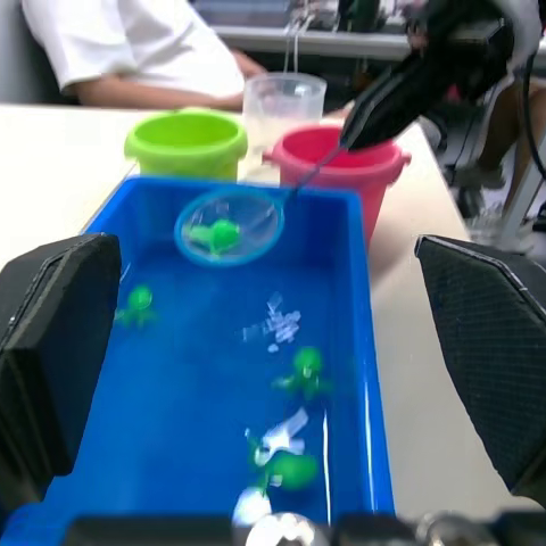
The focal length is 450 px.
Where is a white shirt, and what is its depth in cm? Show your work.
Pixel: (154, 42)
Opposite edges: (39, 41), (228, 50)
Span in the image = sqrt((228 - 39)^2 + (50 - 41)^2) = 189 px
Real span ≈ 37.8 cm
Distance from the camera = focal length * real span / span in the image = 450 * 37.8 / 189 = 90.0 cm
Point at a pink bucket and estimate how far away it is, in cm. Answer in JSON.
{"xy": [366, 171], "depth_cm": 28.0}
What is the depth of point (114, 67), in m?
0.883
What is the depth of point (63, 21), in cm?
83.0
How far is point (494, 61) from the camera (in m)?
0.233
